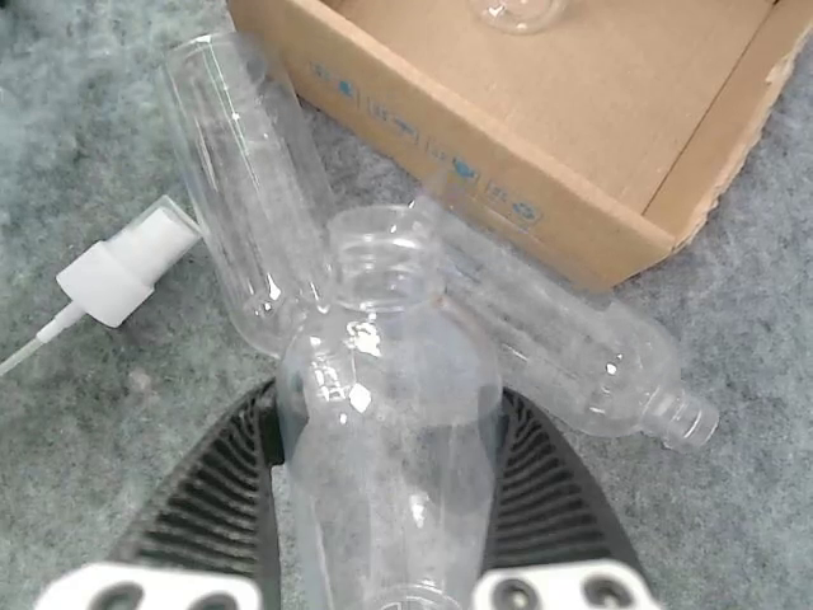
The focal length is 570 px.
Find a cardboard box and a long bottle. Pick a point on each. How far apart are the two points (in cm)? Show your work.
Cardboard box: at (579, 159), depth ≈ 21.6 cm
Long bottle: at (240, 177), depth ≈ 19.2 cm
Offset across the image ≈ 12.1 cm
Depth offset = 21.6 - 19.2 = 2.4 cm
Distance = sqrt(offset across the image^2 + depth offset^2) = sqrt(12.1^2 + 2.4^2) = 12.3 cm
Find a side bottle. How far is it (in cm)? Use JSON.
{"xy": [572, 338], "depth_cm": 19.6}
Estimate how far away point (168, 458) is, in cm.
18.2
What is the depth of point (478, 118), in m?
0.153
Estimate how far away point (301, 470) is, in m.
0.122
